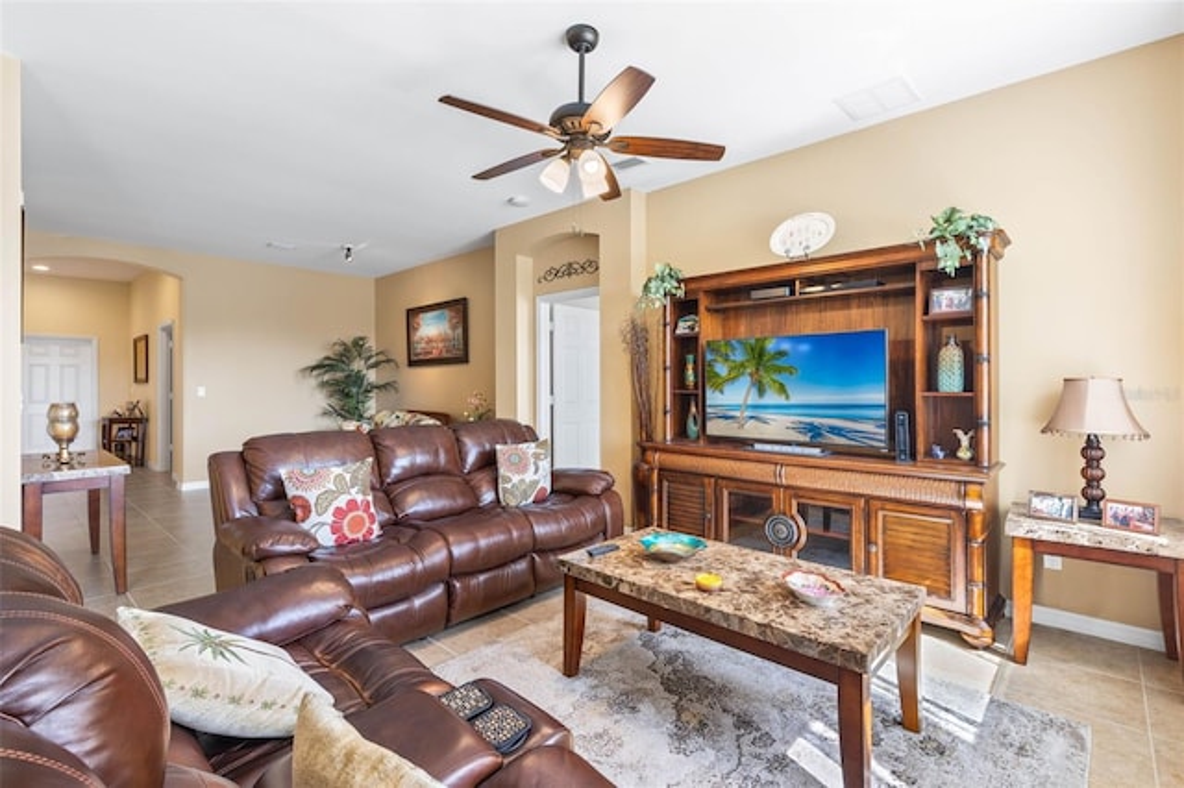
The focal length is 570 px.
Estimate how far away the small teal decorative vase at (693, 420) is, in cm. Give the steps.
Edge pixels: (693, 400), (692, 440)
True size ≈ 28.6 cm
Size in the image = sqrt((693 - 692)^2 + (440 - 400)^2) = 40 px
Distance from the camera = focal length * true size / size in the image = 570 * 28.6 / 40 = 407.6 cm
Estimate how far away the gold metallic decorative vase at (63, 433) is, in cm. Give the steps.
Edge pixels: (62, 402), (62, 465)
True size ≈ 37.3 cm
Size in the image = 465 - 402 = 63 px
Distance from the camera = focal length * true size / size in the image = 570 * 37.3 / 63 = 337.5 cm
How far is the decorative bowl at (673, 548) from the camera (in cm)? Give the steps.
Edge pixels: (639, 543), (705, 548)
True size ≈ 28.6 cm
Size in the image = sqrt((705 - 639)^2 + (548 - 543)^2) = 66 px
Distance from the camera = focal length * true size / size in the image = 570 * 28.6 / 66 = 247.0 cm
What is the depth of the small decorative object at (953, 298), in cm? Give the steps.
Edge pixels: (928, 300), (973, 298)
True size ≈ 23.4 cm
Size in the image = sqrt((973 - 928)^2 + (300 - 298)^2) = 45 px
Distance from the camera = focal length * true size / size in the image = 570 * 23.4 / 45 = 296.4 cm
